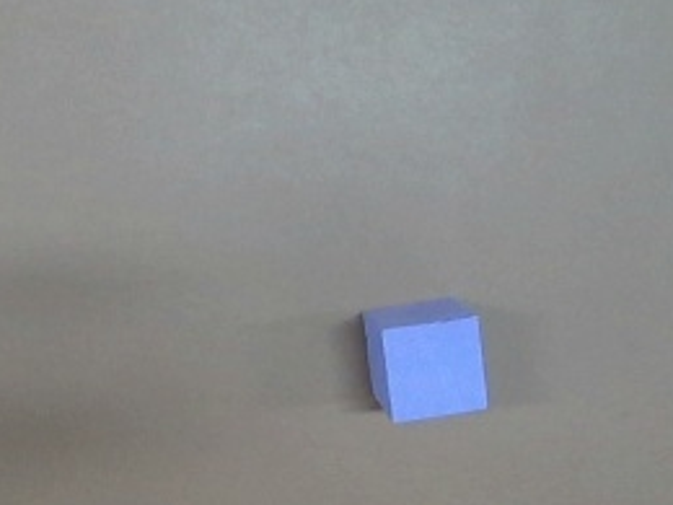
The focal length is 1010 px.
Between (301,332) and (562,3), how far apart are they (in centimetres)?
26.5

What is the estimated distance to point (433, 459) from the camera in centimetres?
68.3

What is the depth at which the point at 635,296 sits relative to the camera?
69.1 centimetres

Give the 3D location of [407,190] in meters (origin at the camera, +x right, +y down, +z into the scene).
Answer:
(0.044, -0.039, 0.661)

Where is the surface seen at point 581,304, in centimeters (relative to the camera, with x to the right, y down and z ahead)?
(15.9, 3.5, 68.7)

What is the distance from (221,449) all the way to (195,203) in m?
0.165

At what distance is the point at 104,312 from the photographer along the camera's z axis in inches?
25.16

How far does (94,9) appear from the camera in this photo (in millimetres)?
619

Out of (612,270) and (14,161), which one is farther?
(612,270)

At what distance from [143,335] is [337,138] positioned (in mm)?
178

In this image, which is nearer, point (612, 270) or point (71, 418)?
point (71, 418)

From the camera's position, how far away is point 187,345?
650mm

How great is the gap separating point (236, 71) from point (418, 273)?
175 mm

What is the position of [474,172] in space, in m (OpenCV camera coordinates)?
(0.087, -0.051, 0.666)

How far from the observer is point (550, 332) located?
68.5cm

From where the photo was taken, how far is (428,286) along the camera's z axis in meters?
0.670

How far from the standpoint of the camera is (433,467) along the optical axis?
0.684 metres

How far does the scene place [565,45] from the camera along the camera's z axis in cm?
66.6

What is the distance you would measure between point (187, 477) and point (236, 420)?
0.168 feet

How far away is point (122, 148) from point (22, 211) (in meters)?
0.076
